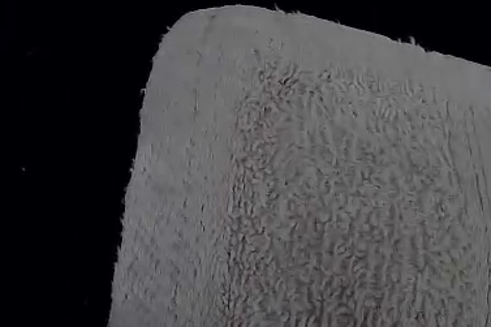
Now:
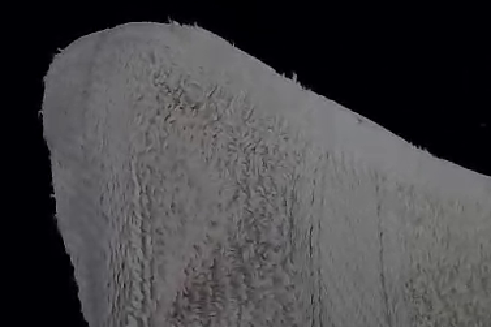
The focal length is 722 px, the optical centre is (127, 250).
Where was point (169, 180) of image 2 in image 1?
moved
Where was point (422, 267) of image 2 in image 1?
out of view
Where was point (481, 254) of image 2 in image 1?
out of view
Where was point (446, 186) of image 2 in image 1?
out of view
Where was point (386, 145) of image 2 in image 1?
out of view
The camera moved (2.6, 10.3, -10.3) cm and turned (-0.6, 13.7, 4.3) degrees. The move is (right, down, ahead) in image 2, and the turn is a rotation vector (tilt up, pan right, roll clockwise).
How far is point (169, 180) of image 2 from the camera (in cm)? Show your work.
In image 1: it moved, so can't triangulate
Estimated depth ~ 14.5 cm
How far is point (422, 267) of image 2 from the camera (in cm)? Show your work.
In image 1: out of view, so can't triangulate
Estimated depth ~ 16.0 cm
